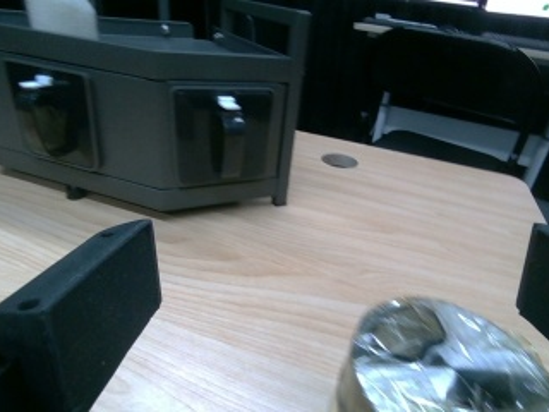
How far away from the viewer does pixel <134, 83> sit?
That's 258 mm.
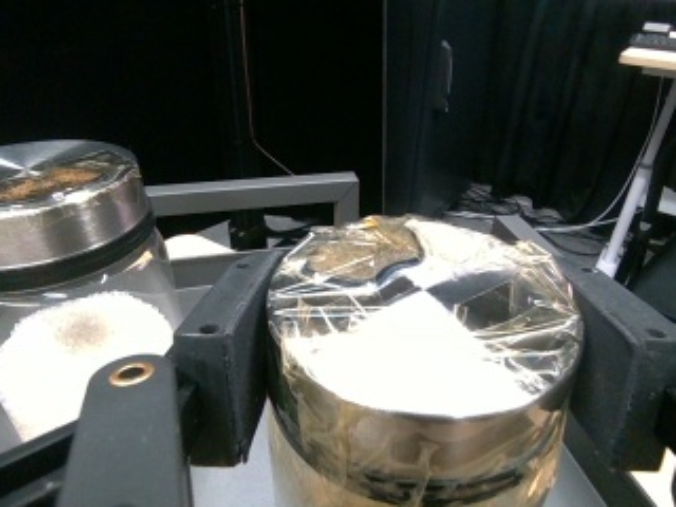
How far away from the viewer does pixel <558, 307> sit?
That's 75 mm.
